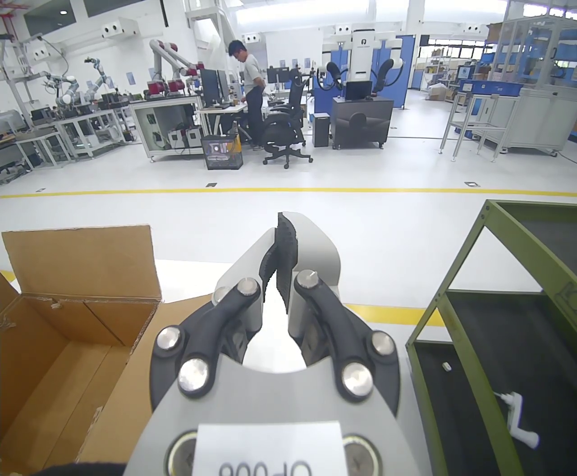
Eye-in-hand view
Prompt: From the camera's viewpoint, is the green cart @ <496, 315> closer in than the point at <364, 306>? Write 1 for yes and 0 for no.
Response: 1

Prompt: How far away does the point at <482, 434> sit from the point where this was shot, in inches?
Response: 23.4 in

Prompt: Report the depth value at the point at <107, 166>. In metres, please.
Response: 3.534 m

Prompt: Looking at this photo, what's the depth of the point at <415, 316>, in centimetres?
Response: 109.0 cm

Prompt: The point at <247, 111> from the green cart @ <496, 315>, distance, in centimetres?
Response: 344.6 cm

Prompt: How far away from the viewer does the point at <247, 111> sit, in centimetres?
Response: 315.0 cm

